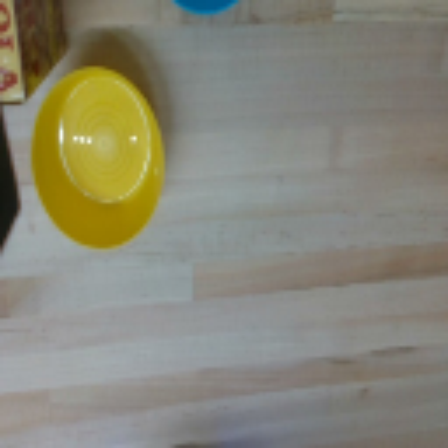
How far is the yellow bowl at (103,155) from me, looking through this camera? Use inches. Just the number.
16.6

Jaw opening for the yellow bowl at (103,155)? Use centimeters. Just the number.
11.4

